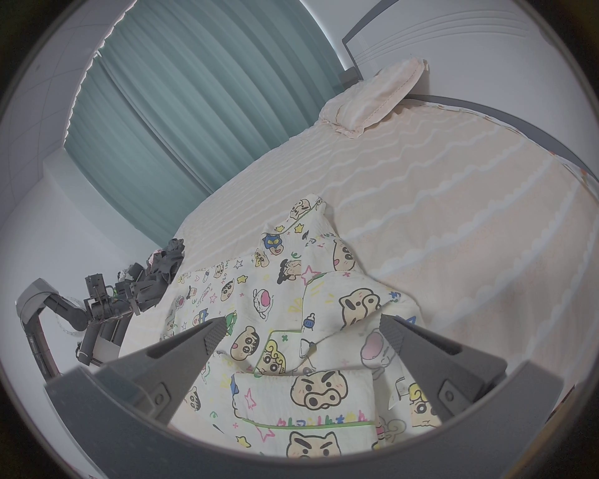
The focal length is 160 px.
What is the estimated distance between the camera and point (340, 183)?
0.332 m

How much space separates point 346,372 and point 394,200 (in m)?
0.238

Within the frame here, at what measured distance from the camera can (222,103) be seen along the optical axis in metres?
1.040

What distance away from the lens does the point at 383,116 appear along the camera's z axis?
0.434 meters

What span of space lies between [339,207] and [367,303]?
7.59 inches

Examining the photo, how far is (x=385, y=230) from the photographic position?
0.207 metres

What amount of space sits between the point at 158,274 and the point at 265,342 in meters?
0.692

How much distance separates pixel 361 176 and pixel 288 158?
49.0 cm

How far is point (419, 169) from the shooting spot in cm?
23.5

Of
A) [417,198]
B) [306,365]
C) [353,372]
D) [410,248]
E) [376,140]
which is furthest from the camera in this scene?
[376,140]

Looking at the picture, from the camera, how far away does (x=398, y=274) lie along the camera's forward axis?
0.162 m

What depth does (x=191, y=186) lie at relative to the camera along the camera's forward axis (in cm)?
154.0

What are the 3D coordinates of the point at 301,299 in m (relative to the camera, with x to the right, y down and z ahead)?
(0.003, 0.083, 0.216)

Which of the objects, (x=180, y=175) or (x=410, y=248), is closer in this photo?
(x=410, y=248)

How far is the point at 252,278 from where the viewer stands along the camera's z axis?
29.7 cm

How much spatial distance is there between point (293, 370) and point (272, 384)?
35 millimetres

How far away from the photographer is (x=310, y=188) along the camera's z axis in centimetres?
39.2

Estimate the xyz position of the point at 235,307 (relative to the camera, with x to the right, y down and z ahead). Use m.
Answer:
(-0.117, 0.123, 0.270)

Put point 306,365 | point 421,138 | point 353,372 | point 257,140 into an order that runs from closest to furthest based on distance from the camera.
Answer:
point 353,372 < point 306,365 < point 421,138 < point 257,140

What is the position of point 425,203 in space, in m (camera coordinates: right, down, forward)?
(0.180, -0.052, 0.193)

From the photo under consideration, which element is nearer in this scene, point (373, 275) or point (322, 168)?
point (373, 275)

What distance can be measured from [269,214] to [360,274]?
31.3 centimetres

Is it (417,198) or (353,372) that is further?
(417,198)
